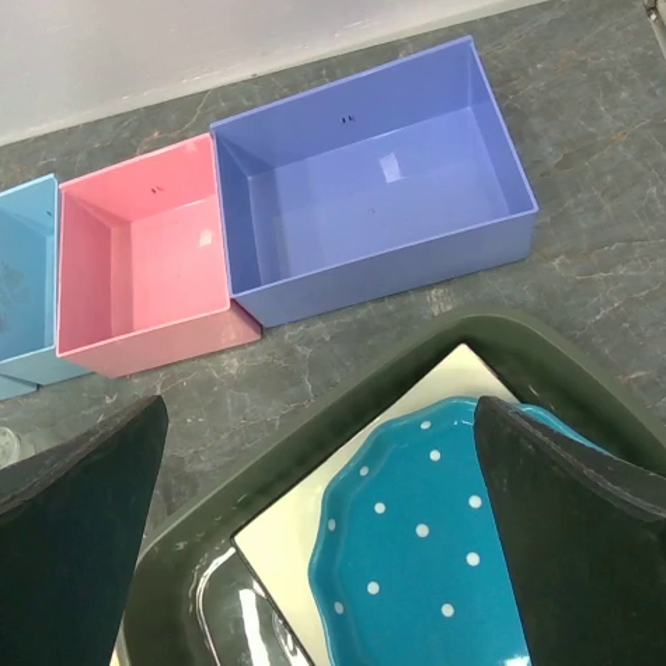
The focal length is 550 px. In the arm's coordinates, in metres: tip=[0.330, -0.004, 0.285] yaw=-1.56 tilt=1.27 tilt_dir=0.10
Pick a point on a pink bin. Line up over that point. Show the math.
Pink bin: at (146, 302)
Where the gripper would land: (415, 491)
Error right in the picture ≈ -0.240 m
Error up in the picture ≈ 0.182 m
Picture right, in the arm's axes = (cos(yaw), sin(yaw)) = (cos(-1.56), sin(-1.56)) = (0.011, -1.000)
Picture up, in the arm's axes = (-sin(yaw), cos(yaw)) = (1.000, 0.011)
Move = error right · picture right + error up · picture up = -0.240 · (0.011, -1.000) + 0.182 · (1.000, 0.011) = (0.179, 0.242) m
New position = tip + move = (0.330, -0.004) + (0.179, 0.242) = (0.509, 0.238) m
Length of the move = √(0.179² + 0.242²) = 0.301 m
Lined up before the move (within 0.02 m)? 0.301 ≥ 0.02, so no
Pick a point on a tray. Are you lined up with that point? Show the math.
Tray: at (167, 630)
Where the gripper would land: (415, 491)
Error right in the picture ≈ -0.182 m
Error up in the picture ≈ -0.085 m
Picture right, in the arm's axes = (cos(yaw), sin(yaw)) = (cos(-1.56), sin(-1.56)) = (0.011, -1.000)
Picture up, in the arm's axes = (-sin(yaw), cos(yaw)) = (1.000, 0.011)
Move = error right · picture right + error up · picture up = -0.182 · (0.011, -1.000) + (-0.085) · (1.000, 0.011) = (-0.087, 0.181) m
New position = tip + move = (0.330, -0.004) + (-0.087, 0.181) = (0.243, 0.177) m
Length of the move = √((-0.087)² + 0.181²) = 0.201 m
Lined up (within 0.02 m)? 0.201 ≥ 0.02, so no
